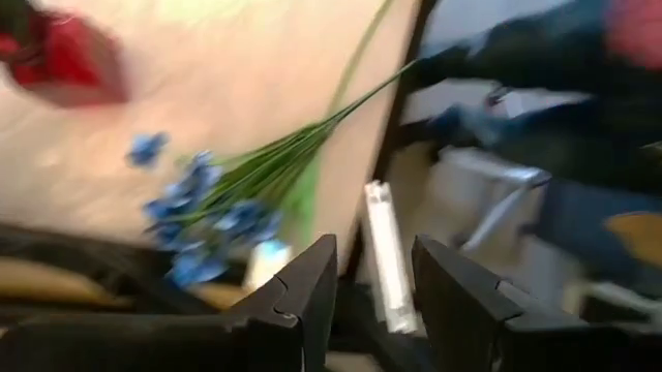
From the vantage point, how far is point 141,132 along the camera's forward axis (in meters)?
0.279

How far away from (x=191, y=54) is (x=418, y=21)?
23.0cm

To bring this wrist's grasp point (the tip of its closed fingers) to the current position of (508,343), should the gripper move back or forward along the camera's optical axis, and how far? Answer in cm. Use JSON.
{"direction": "back", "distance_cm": 5.5}

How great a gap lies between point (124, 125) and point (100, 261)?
0.111 m

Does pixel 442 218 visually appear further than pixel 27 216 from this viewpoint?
Yes

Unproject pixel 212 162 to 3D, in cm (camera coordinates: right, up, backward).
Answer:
(-10.9, 2.4, -30.1)

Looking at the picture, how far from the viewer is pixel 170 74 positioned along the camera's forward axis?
28.0 centimetres

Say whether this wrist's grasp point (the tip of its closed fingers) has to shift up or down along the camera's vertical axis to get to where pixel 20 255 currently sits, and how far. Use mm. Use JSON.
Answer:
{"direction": "down", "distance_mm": 31}

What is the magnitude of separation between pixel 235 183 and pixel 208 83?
0.301 feet

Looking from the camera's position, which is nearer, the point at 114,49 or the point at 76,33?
the point at 76,33

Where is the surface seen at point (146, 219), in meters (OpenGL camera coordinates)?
(-0.163, -0.026, -0.290)

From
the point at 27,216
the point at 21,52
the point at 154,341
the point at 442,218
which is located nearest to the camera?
the point at 154,341

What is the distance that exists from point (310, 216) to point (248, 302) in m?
0.260

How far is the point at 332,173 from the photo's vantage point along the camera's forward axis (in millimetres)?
343

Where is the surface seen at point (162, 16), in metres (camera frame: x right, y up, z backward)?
(-0.140, 0.142, -0.272)

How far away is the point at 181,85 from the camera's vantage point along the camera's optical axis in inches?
11.18

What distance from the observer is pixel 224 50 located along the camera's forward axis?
0.957 feet

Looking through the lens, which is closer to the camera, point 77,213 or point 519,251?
point 77,213

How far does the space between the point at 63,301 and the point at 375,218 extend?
0.276 metres

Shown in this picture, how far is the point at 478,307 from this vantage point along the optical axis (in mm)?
63

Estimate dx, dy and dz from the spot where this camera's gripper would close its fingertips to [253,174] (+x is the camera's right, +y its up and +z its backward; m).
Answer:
(-0.080, 0.032, -0.184)

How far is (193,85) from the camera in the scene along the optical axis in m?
0.287

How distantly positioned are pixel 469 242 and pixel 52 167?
4.377 feet

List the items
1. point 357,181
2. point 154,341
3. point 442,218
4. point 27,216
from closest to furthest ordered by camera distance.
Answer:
point 154,341 < point 27,216 < point 357,181 < point 442,218

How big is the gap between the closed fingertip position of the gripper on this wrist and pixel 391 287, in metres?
0.206

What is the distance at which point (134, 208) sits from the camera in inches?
11.25

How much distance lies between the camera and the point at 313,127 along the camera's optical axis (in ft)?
1.048
